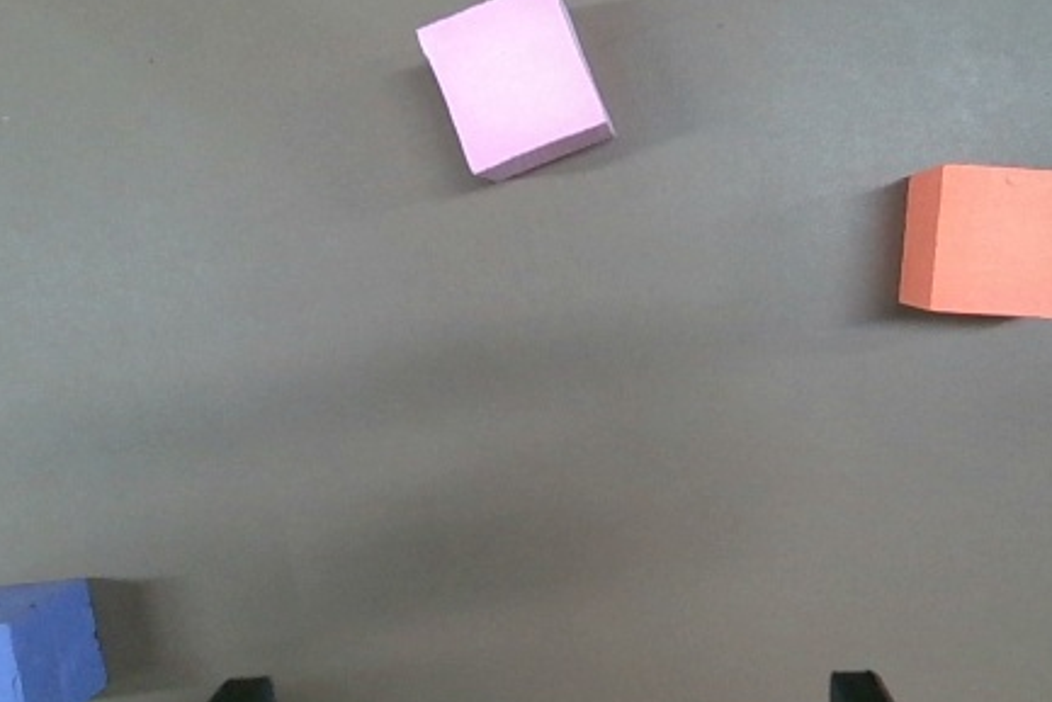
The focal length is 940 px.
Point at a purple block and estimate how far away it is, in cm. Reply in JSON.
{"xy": [6, 661], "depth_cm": 42.0}
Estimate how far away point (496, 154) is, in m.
0.384
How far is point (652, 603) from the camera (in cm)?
45.9
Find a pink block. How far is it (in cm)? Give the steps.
Position in the image: (506, 59)
Edge pixels: (451, 107), (582, 55)
Span in pixels = √((582 - 451)² + (107 - 55)²) = 141 px
Actual span ≈ 5.7 cm
Distance = focal length · actual span / span in pixels = 940 · 5.7 / 141 = 38.0 cm
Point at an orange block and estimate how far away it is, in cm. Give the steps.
Position in the image: (997, 236)
Edge pixels: (994, 313), (1004, 168)
Span in pixels = √((1004 - 994)² + (313 - 168)²) = 145 px
Actual span ≈ 5.8 cm
Distance = focal length · actual span / span in pixels = 940 · 5.8 / 145 = 37.6 cm
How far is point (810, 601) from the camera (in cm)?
45.4
